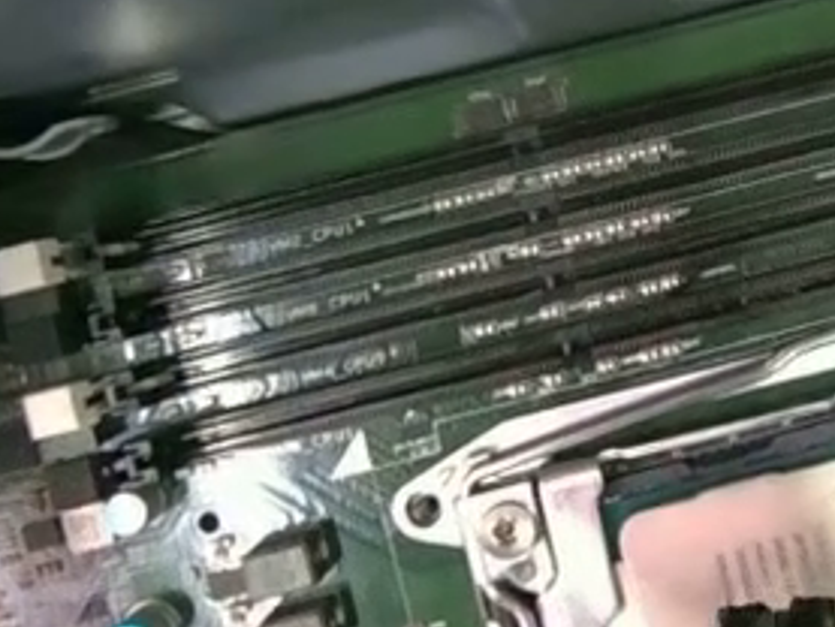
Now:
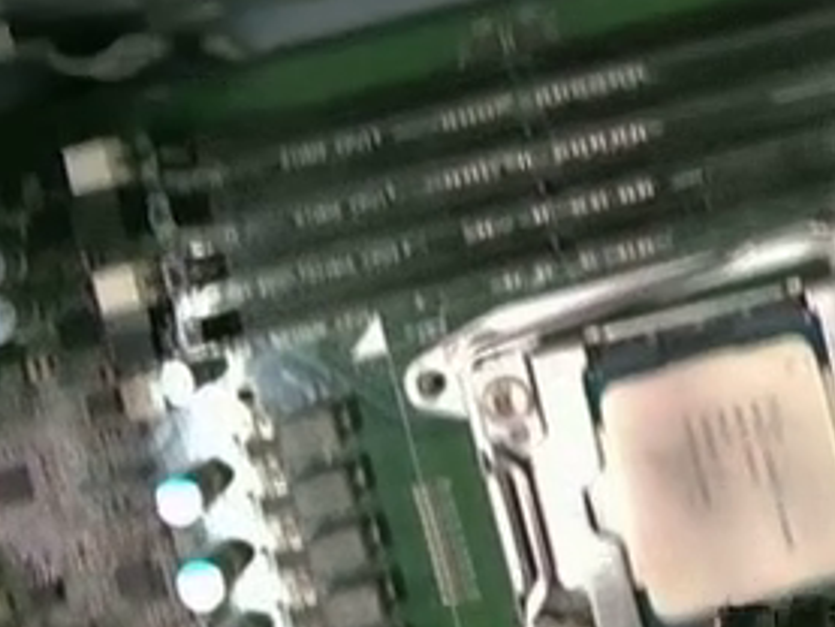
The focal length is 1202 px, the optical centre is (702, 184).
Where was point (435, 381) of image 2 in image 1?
[428, 507]
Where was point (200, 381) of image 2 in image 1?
[153, 508]
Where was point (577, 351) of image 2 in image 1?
[592, 472]
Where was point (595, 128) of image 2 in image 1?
[612, 213]
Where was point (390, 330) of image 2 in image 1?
[375, 447]
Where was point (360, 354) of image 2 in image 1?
[340, 475]
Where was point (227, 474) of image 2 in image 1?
[186, 613]
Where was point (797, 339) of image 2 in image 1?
out of view
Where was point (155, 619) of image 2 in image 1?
out of view
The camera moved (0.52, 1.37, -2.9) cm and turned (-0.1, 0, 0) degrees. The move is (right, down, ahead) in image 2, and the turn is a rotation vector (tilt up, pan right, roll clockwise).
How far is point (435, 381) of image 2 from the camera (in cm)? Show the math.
Match in image 1: (428, 507)
Lens distortion: small
Without the rotation = (428, 507) rotated by (0.1, 0, 0) degrees = (428, 505)
Shift in y = 505 − 381 = 124 px
Pixels from centre = 505 − 184 = 321 px
Depth = (focal length × move down − pixels from centre × move ahead) / shift = (1202 × 1.37 − 321 × (-2.9)) / 124 = (1646.74 − (-930.9)) / 124 = 2577.64 / 124 = 20.8 cm
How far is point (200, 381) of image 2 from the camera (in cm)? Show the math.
Match in image 1: (153, 508)
Lens distortion: small
Without the rotation = (153, 508) rotated by (0.1, 0, 0) degrees = (153, 506)
Shift in y = 506 − 381 = 125 px
Pixels from centre = 506 − 184 = 322 px
Depth = (focal length × move down − pixels from centre × move ahead) / shift = (1202 × 1.37 − 322 × (-2.9)) / 125 = (1646.74 − (-933.8)) / 125 = 2580.54 / 125 = 20.6 cm
